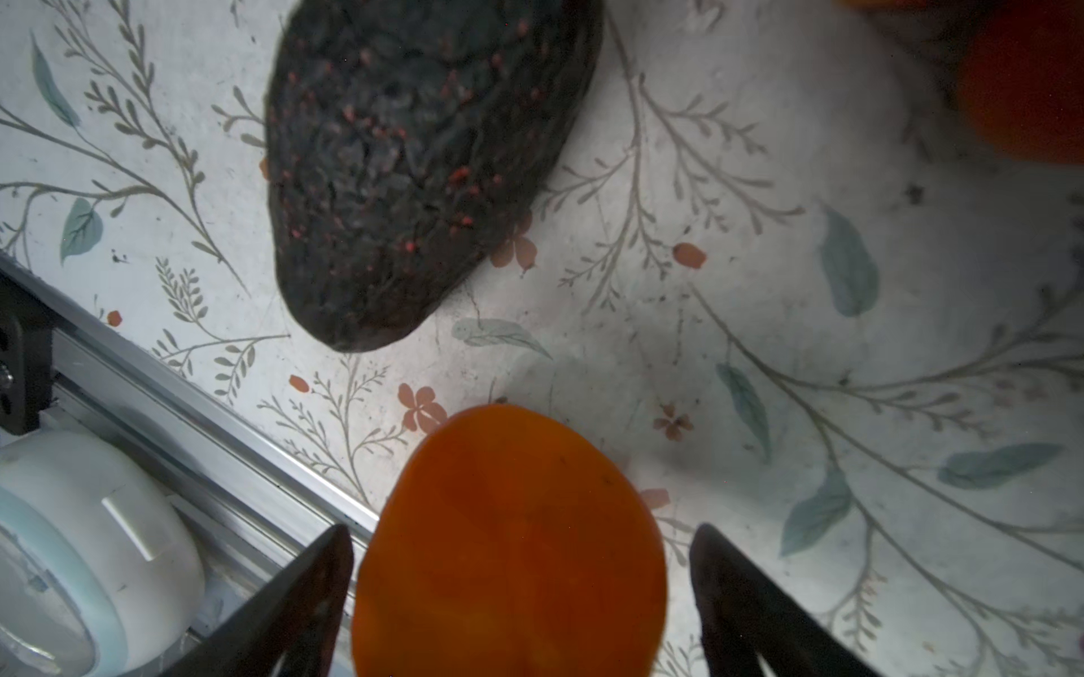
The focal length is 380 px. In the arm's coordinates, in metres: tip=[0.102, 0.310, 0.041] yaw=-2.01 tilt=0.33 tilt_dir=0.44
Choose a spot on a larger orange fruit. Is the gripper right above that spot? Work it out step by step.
Larger orange fruit: pixel (453, 610)
Spot straight below the gripper: (545, 466)
Gap right in the image ~ -0.004 m
Gap up in the image ~ 0.013 m (measured in the arm's xy plane; from this camera angle, the point appears below the landing spot)
Image right, in the arm's axes = (cos(yaw), sin(yaw)) = (cos(-2.01), sin(-2.01)) = (-0.425, -0.905)
Image up, in the arm's axes = (-sin(yaw), cos(yaw)) = (0.905, -0.425)
Move = gap right * image right + gap up * image up = -0.004 * (-0.425, -0.905) + 0.013 * (0.905, -0.425) = (0.013, -0.002) m
Target = tip + move = (0.102, 0.310) + (0.013, -0.002) = (0.115, 0.308) m
Length of the move = sqrt(0.013**2 + (-0.002)**2) = 0.013 m
Lined up (within 0.02 m)? 0.013 < 0.02, so yes
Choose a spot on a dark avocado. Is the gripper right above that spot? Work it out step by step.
Dark avocado: pixel (423, 97)
Spot straight below the gripper: (545, 466)
Gap right in the image ~ -0.008 m
Gap up in the image ~ 0.090 m
Image right, in the arm's axes = (cos(yaw), sin(yaw)) = (cos(-2.01), sin(-2.01)) = (-0.425, -0.905)
Image up, in the arm's axes = (-sin(yaw), cos(yaw)) = (0.905, -0.425)
Move = gap right * image right + gap up * image up = -0.008 * (-0.425, -0.905) + 0.090 * (0.905, -0.425) = (0.085, -0.031) m
Target = tip + move = (0.102, 0.310) + (0.085, -0.031) = (0.187, 0.279) m
Length of the move = sqrt(0.085**2 + (-0.031)**2) = 0.090 m
Lined up (within 0.02 m)? 0.090 >= 0.02, so no
